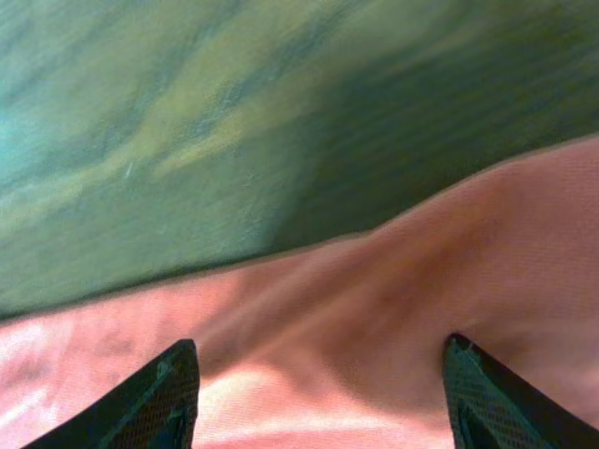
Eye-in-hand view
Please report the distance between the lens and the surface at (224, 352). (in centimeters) 12.5 cm
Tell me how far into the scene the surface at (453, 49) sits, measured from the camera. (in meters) 0.101 m
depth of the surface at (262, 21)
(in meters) 0.117 m
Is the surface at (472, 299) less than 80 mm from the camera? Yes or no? no
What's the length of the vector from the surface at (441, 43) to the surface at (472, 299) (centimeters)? 6.7 cm
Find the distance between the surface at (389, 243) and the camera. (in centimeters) 10.8 cm
